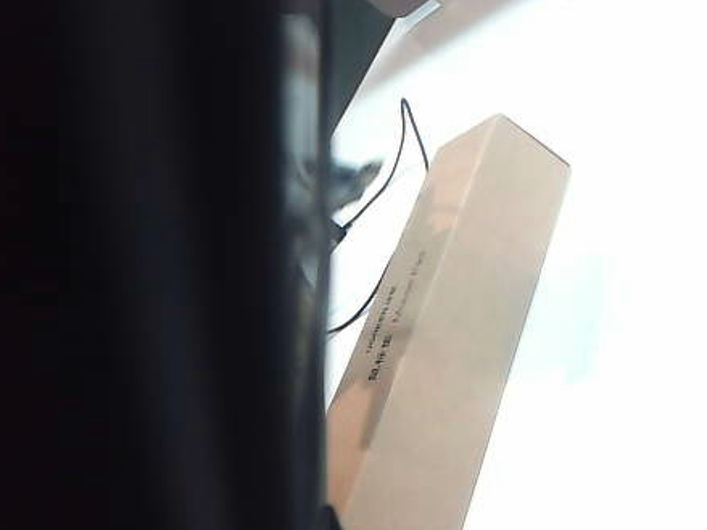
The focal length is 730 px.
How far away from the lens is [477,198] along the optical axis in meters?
0.440

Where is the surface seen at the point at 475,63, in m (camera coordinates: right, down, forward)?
(0.125, -0.205, 0.744)

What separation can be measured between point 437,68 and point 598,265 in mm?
498

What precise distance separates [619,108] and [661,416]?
23.4cm

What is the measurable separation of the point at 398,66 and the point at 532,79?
0.414 meters

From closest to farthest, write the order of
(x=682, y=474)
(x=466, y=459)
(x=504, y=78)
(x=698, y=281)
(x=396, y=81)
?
(x=682, y=474) < (x=698, y=281) < (x=466, y=459) < (x=504, y=78) < (x=396, y=81)

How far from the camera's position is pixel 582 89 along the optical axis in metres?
0.532

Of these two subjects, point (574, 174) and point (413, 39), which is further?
point (413, 39)

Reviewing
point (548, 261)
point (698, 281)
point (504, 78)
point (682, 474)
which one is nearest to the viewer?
point (682, 474)

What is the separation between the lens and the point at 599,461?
330mm

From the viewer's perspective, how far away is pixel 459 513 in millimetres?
384

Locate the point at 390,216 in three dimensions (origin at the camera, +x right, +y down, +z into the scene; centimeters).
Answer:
(3.6, -4.7, 71.4)

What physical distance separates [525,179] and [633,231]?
3.36 inches

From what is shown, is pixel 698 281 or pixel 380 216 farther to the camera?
pixel 380 216

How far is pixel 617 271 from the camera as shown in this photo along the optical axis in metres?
0.390

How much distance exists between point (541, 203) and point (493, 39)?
33.8cm

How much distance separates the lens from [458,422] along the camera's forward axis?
39.6 cm

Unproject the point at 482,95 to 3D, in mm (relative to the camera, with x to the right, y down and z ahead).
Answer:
(121, -159, 684)

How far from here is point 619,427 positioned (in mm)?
331

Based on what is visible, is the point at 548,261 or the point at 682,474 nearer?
the point at 682,474

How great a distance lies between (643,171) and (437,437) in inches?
7.50

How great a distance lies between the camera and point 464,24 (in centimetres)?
84.7

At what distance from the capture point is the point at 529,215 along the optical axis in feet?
1.495
